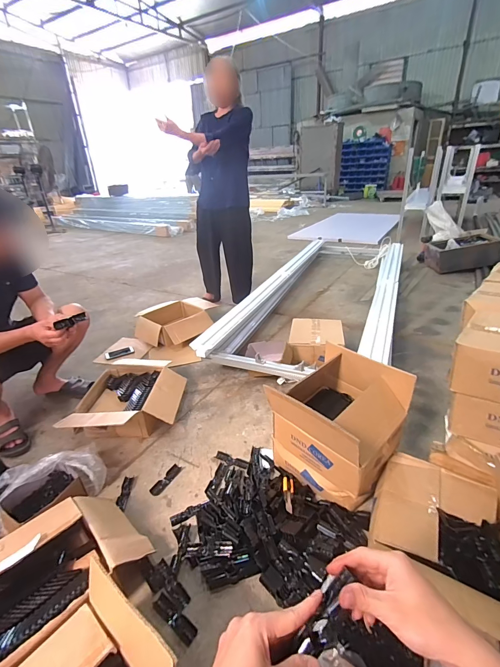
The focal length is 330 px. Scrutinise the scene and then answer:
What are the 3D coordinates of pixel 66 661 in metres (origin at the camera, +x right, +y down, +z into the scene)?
(-0.336, 0.599, 0.597)

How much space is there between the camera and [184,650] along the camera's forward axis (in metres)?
0.72

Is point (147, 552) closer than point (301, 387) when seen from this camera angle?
Yes

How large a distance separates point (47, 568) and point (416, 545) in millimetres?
932

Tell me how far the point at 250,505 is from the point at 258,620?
2.170ft

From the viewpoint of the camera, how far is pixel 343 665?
2.049 feet

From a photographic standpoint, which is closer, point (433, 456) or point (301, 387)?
point (433, 456)

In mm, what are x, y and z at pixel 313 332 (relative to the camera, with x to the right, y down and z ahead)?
(336, -6, 1735)

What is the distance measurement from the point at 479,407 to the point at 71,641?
3.354ft

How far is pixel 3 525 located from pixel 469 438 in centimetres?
132.7

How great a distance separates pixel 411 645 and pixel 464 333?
28.31 inches

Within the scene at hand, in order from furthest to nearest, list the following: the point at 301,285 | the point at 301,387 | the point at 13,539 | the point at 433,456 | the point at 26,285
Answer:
1. the point at 301,285
2. the point at 26,285
3. the point at 301,387
4. the point at 433,456
5. the point at 13,539

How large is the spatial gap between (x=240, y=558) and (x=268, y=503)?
0.527 feet

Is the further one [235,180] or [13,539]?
[235,180]

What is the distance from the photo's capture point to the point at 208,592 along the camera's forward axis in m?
0.81

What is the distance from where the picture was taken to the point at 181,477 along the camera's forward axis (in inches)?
44.19

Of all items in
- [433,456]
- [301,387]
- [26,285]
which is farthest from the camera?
[26,285]

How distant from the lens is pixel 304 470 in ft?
3.34

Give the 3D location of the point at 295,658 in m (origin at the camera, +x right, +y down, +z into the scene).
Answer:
(0.046, 0.329, 0.330)

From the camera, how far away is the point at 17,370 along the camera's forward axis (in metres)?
1.35

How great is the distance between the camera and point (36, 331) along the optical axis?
3.812 ft

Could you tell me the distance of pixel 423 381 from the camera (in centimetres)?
152.2

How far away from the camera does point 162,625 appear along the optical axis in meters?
0.75
